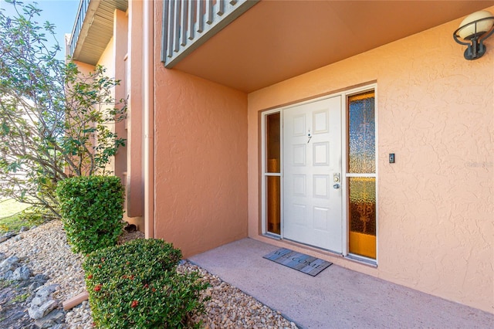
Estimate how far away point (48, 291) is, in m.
2.500
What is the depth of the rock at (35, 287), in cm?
268.8
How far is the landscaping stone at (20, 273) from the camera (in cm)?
290.6
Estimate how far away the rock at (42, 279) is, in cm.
286.2
